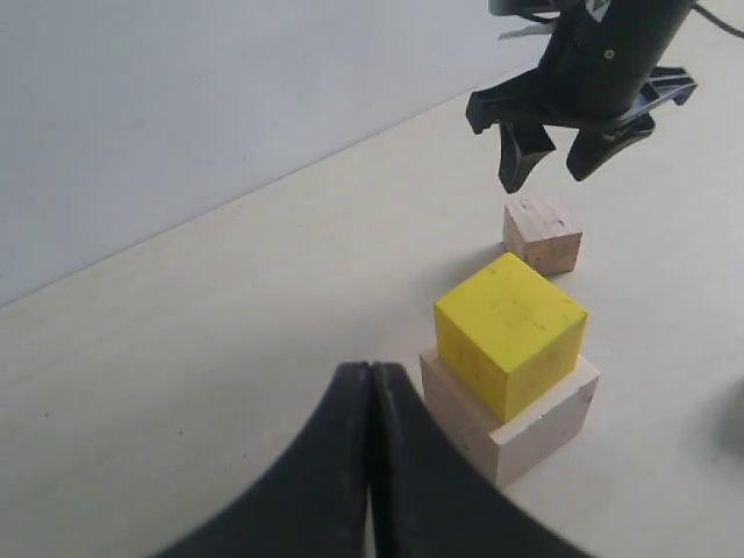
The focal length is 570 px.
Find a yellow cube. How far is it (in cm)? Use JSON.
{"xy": [509, 330], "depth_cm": 30.9}
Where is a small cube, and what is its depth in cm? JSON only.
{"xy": [541, 229], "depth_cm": 47.3}
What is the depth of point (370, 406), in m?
0.097
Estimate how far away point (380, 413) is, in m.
0.095
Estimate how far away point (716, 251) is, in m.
0.497
